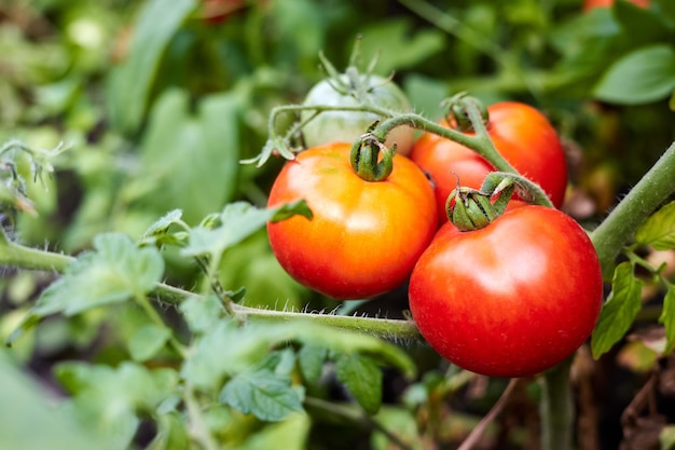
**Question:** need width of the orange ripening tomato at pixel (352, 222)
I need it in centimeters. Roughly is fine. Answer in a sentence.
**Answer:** To fit around the orange ripening tomato at pixel (352, 222), the fingers should spread 6 centimeters.

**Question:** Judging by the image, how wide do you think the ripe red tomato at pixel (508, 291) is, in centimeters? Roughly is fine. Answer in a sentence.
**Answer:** Width-wise, the ripe red tomato at pixel (508, 291) comes in at 7 centimeters.

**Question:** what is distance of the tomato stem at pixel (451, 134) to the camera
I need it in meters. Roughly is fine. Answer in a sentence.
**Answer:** The estimated depth of the tomato stem at pixel (451, 134) from the camera is 0.45 meters.

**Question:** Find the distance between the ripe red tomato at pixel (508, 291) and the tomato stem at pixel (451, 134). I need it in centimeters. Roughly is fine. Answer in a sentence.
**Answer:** Measured point to point, the ripe red tomato at pixel (508, 291) and the tomato stem at pixel (451, 134) are 7 centimeters apart.

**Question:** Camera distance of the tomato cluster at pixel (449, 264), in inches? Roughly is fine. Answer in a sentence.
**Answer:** Along the camera's viewing axis, the tomato cluster at pixel (449, 264) is 17 inches out.

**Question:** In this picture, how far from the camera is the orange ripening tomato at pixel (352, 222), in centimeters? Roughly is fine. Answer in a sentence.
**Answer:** The estimated depth of the orange ripening tomato at pixel (352, 222) from the camera is 44 centimeters.

